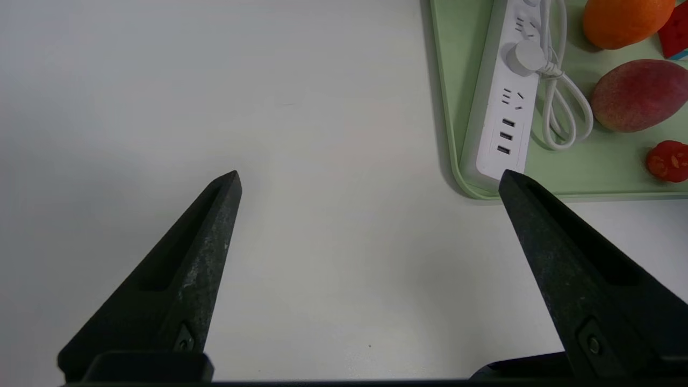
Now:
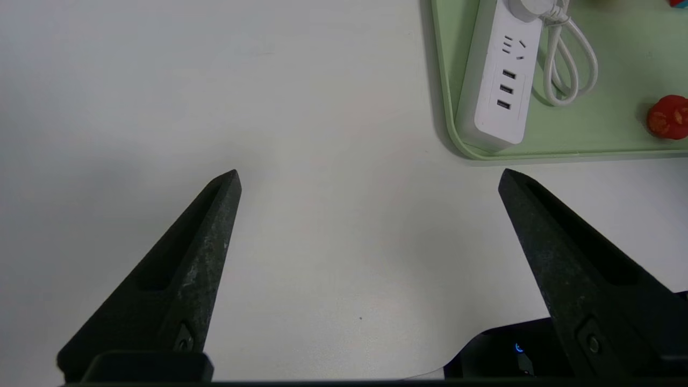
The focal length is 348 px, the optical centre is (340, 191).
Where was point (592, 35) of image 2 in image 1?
[588, 86]
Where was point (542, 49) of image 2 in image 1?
[539, 100]
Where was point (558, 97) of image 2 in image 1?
[557, 142]
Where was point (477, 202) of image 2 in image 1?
[480, 239]
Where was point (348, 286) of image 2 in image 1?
[359, 315]
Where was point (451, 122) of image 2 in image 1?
[455, 165]
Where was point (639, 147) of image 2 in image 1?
[639, 189]
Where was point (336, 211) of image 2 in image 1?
[349, 245]
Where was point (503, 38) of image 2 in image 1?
[502, 91]
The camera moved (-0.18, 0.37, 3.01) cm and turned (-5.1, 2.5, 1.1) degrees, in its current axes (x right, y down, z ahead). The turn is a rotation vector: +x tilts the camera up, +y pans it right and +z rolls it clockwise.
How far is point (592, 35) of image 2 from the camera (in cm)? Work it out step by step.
In image 1: (588, 86)
Lens distortion: small
Without the rotation = (588, 86) rotated by (5.1, -2.5, -1.1) degrees = (571, 50)
Disparity in x = 571 - 592 = -21 px
Pixels from centre = 571 - 340 = 231 px
Depth = (focal length · move right - pixels from centre · move ahead) / disparity = (348 · (-0.18) - 231 · 3.01) / (-21) = (-62.64 - 695.31) / (-21) = -757.95 / (-21) = 36.1 cm
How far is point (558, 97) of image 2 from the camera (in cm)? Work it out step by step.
In image 1: (557, 142)
Lens distortion: small
Without the rotation = (557, 142) rotated by (5.1, -2.5, -1.1) degrees = (539, 108)
Disparity in x = 539 - 558 = -19 px
Pixels from centre = 539 - 340 = 199 px
Depth = (focal length · move right - pixels from centre · move ahead) / disparity = (348 · (-0.18) - 199 · 3.01) / (-19) = (-62.64 - 598.99) / (-19) = -661.63 / (-19) = 34.8 cm
